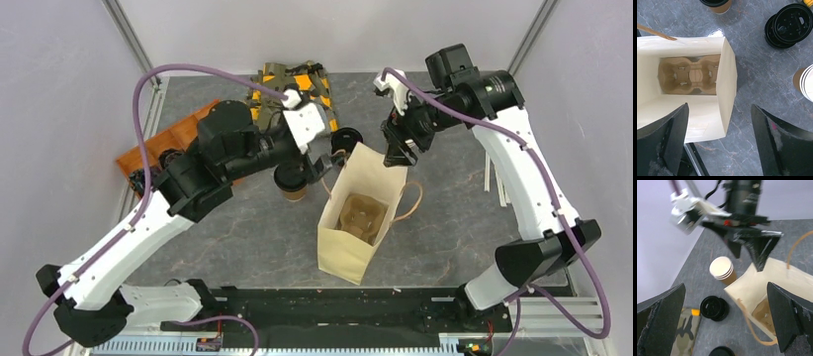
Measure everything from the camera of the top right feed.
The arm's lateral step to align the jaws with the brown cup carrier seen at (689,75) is 0.084m left.
